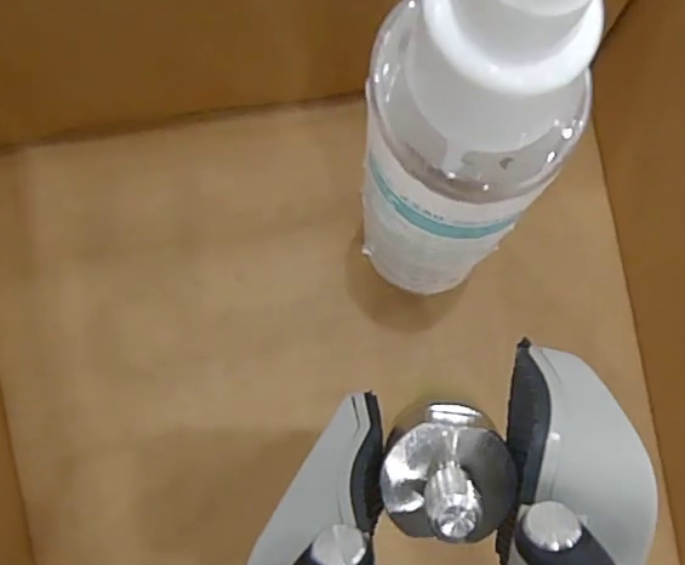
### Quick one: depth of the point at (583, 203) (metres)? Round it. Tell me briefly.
Close to 0.20m.

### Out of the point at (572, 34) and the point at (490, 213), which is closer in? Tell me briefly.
The point at (572, 34), it seems.

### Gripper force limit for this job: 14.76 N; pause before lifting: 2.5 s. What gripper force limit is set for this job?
The gripper force limit is 14.76 N.

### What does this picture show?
A gripper with two grey jaws is around a shiny metal object inside a brown box, with a clear plastic bottle standing nearby.

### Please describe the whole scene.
The view looks down into a brown box that looks like cardboard. A clear bottle with a white top and a teal stripe on its label stands towards the back right. At the bottom, two grey jaws with dark inner pads are on either side of a round, shiny metal object.

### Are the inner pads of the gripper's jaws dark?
Yes, the inner pads are dark.

